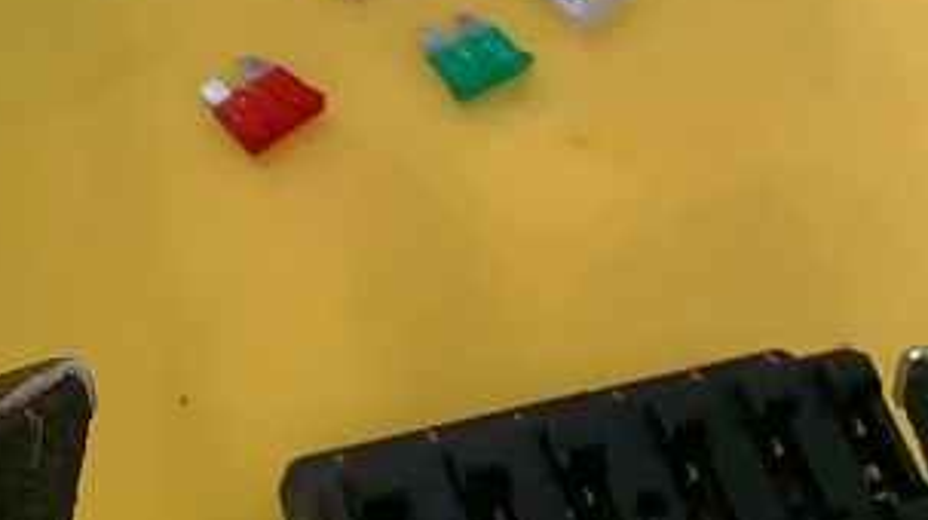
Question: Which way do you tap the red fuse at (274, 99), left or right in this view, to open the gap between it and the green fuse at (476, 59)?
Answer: left

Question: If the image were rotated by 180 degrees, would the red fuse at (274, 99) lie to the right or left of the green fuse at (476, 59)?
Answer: right

